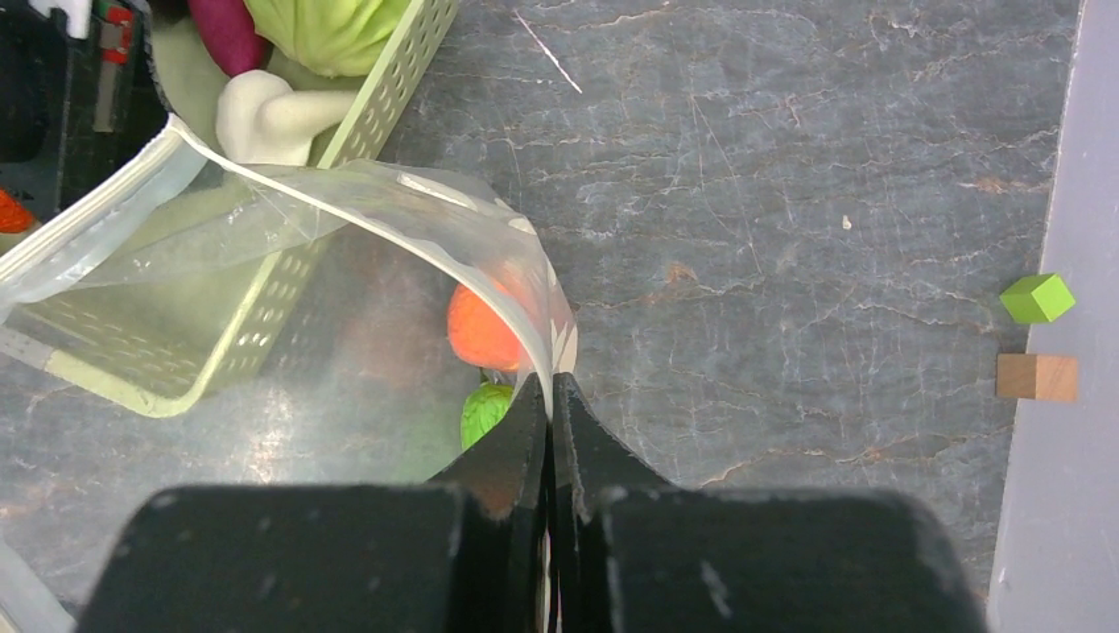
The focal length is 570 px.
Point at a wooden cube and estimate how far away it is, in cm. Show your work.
Pixel: (1035, 375)
Edge pixels: (1035, 398), (1038, 355)
Apparent size = sqrt((1038 - 1035)**2 + (398 - 355)**2) = 43 px
Physical size ~ 2.8 cm
Distance = focal length * physical size / apparent size = 570 * 2.8 / 43 = 37.1 cm
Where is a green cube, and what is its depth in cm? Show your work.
Pixel: (1039, 300)
Edge pixels: (1024, 278), (1052, 321)
Apparent size = sqrt((1052 - 1024)**2 + (321 - 278)**2) = 51 px
Physical size ~ 3.3 cm
Distance = focal length * physical size / apparent size = 570 * 3.3 / 51 = 36.9 cm
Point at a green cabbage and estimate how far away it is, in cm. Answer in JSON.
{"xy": [331, 33], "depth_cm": 28.5}
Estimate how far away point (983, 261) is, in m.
0.40
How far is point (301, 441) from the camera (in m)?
0.34
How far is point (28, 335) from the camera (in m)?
0.25
